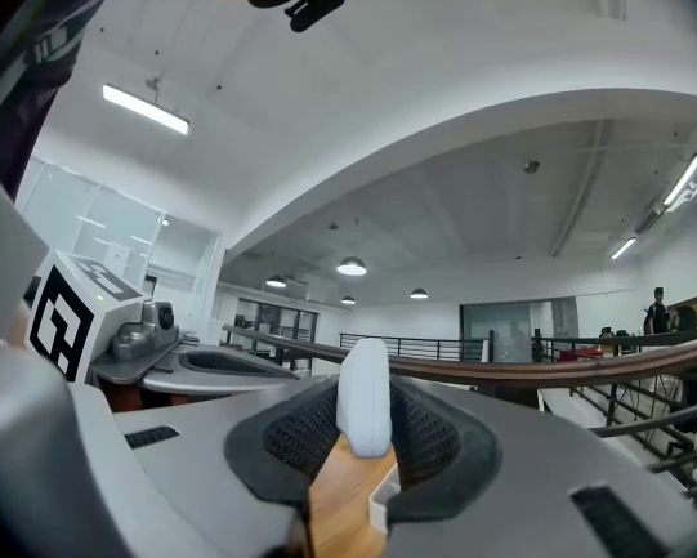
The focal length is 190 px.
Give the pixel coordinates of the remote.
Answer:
(365, 398)

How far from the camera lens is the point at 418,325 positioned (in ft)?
23.694

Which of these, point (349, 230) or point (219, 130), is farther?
point (349, 230)

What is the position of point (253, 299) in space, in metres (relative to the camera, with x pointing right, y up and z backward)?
(-3.844, -0.825, -7.562)

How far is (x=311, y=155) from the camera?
7.220 ft

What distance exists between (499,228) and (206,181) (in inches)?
275.75

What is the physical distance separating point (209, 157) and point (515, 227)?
7432 mm

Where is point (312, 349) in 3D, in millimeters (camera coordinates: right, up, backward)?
(-238, -461, -1237)

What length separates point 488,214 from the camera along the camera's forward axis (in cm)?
387.9

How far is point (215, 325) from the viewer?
5.783 feet

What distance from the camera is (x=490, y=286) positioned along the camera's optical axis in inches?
227.96

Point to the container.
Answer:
(384, 498)

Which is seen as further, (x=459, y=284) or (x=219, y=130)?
(x=459, y=284)

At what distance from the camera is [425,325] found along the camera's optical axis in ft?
23.098

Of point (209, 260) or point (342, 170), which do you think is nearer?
point (342, 170)

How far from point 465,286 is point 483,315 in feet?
4.301

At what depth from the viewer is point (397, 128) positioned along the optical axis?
129.4cm

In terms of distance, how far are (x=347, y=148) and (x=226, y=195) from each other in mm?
3308

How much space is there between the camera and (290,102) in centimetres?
240.3
